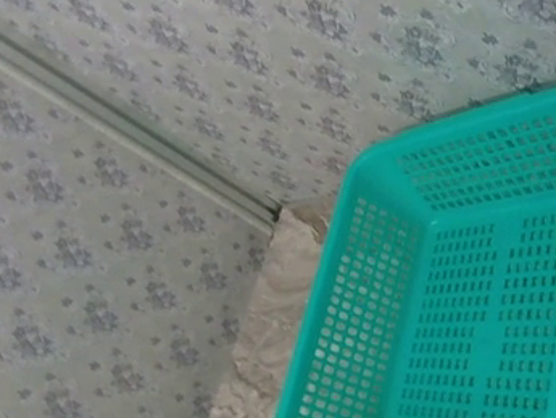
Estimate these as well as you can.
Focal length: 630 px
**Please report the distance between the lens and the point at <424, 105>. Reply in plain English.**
24.2 inches.

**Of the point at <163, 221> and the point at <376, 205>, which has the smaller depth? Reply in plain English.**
The closer one is the point at <376, 205>.

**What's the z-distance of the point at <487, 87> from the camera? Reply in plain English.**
I'd estimate 22.1 inches.

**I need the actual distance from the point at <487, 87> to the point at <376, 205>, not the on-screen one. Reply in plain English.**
Around 6.1 inches, point to point.

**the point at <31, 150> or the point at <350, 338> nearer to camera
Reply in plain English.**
The point at <350, 338> is nearer.

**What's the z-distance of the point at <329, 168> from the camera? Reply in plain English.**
It's about 31.5 inches away.

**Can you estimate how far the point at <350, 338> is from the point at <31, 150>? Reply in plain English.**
About 17.9 inches, straight-line.

